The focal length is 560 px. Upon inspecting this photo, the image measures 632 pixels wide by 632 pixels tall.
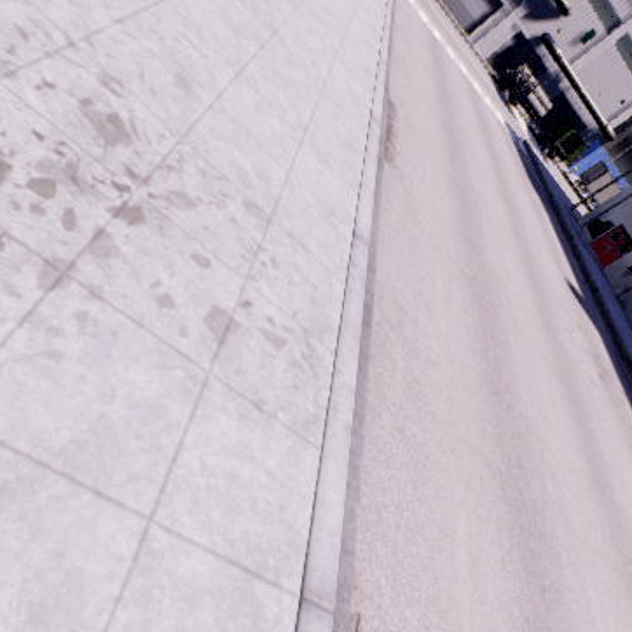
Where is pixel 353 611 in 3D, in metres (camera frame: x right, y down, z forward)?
(0.35, 2.42, 4.77)

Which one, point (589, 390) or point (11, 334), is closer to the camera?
point (11, 334)

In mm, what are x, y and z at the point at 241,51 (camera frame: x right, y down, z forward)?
(-1079, -4023, 8476)

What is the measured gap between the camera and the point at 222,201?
6013mm

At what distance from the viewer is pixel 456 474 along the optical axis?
7.11 metres

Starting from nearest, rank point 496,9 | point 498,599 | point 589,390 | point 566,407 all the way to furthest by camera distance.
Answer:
point 498,599
point 566,407
point 589,390
point 496,9

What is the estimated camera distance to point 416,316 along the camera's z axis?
28.7 feet

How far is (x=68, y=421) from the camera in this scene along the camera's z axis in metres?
3.64

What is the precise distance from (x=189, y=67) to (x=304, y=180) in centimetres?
197

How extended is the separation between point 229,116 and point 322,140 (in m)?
2.23

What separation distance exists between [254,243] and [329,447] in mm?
2273

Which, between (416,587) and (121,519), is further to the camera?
(416,587)

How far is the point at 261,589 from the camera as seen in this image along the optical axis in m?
3.96

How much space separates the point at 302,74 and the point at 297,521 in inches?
319

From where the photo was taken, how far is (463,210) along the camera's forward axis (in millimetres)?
14701

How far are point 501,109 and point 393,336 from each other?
131 ft

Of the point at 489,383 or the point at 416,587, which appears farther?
the point at 489,383

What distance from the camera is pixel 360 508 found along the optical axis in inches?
216

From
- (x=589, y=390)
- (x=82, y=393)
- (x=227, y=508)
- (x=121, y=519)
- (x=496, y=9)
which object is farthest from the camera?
(x=496, y=9)

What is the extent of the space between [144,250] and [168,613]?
2.67 m

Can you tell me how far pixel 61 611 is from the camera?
311cm

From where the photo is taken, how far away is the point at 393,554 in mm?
5478

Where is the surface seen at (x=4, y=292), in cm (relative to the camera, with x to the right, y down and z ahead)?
(-188, -16, 378)
